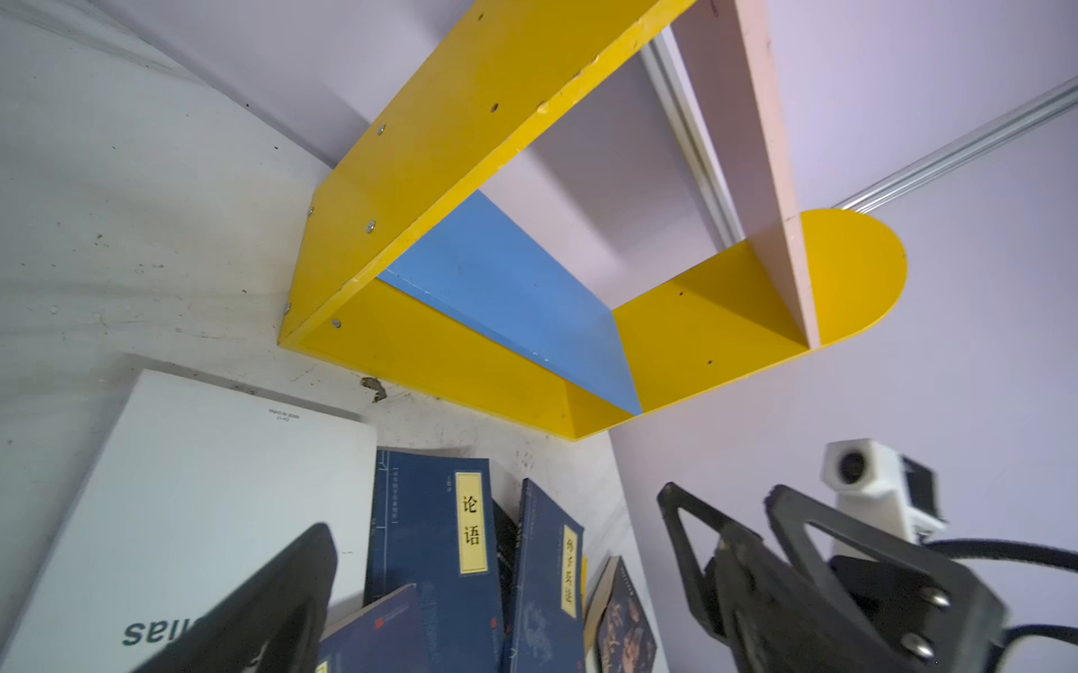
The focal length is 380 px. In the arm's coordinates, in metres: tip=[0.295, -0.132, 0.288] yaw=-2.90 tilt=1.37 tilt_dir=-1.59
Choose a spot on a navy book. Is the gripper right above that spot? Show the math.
Navy book: at (544, 646)
Going straight down, the gripper lands at: (139, 658)
Error right in the picture ≈ 0.313 m
Error up in the picture ≈ 0.029 m
Picture right, in the arm's axes = (cos(yaw), sin(yaw)) = (cos(-2.90), sin(-2.90)) = (-0.971, -0.239)
Picture up, in the arm's axes = (-sin(yaw), cos(yaw)) = (0.239, -0.971)
Move = error right × picture right + error up × picture up = 0.313 × (-0.971, -0.239) + 0.029 × (0.239, -0.971) = (-0.297, -0.103) m
Goal = tip + move = (0.295, -0.132) + (-0.297, -0.103) = (-0.002, -0.235) m
Distance to move = √((-0.297)² + (-0.103)²) = 0.314 m
Lined up (within 0.02 m)? 0.314 ≥ 0.02, so no
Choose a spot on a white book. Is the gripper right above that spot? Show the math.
White book: at (219, 470)
Going straight down, the gripper lands at: (139, 658)
Error right in the picture ≈ -0.017 m (measured parallel to the ground, though from here the point appears right of the landing spot)
Error up in the picture ≈ 0.089 m
Picture right, in the arm's axes = (cos(yaw), sin(yaw)) = (cos(-2.90), sin(-2.90)) = (-0.971, -0.239)
Picture up, in the arm's axes = (-sin(yaw), cos(yaw)) = (0.239, -0.971)
Move = error right × picture right + error up × picture up = -0.017 × (-0.971, -0.239) + 0.089 × (0.239, -0.971) = (0.038, -0.082) m
Goal = tip + move = (0.295, -0.132) + (0.038, -0.082) = (0.333, -0.214) m
Distance to move = √(0.038² + (-0.082)²) = 0.090 m
Lined up (within 0.02 m)? 0.090 ≥ 0.02, so no
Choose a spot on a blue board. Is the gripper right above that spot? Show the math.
Blue board: at (477, 270)
Going straight down, the gripper lands at: (139, 658)
Error right in the picture ≈ 0.076 m
Error up in the picture ≈ 0.290 m
Picture right, in the arm's axes = (cos(yaw), sin(yaw)) = (cos(-2.90), sin(-2.90)) = (-0.971, -0.239)
Picture up, in the arm's axes = (-sin(yaw), cos(yaw)) = (0.239, -0.971)
Move = error right × picture right + error up × picture up = 0.076 × (-0.971, -0.239) + 0.290 × (0.239, -0.971) = (-0.004, -0.300) m
Goal = tip + move = (0.295, -0.132) + (-0.004, -0.300) = (0.291, -0.432) m
Distance to move = √((-0.004)² + (-0.300)²) = 0.300 m
Lined up (within 0.02 m)? 0.300 ≥ 0.02, so no
